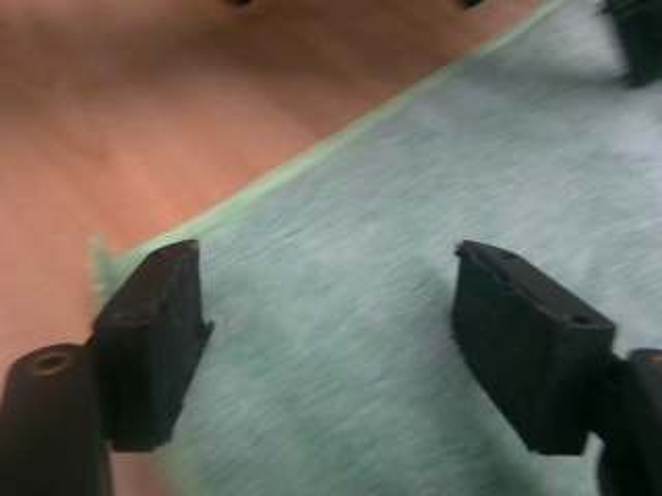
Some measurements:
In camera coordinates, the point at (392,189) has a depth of 130 mm.
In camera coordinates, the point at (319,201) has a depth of 126 mm.
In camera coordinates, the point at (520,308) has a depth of 76 mm.
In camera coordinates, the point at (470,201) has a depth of 130 mm.
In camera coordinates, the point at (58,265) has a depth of 110 mm.
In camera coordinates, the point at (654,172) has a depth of 141 mm.
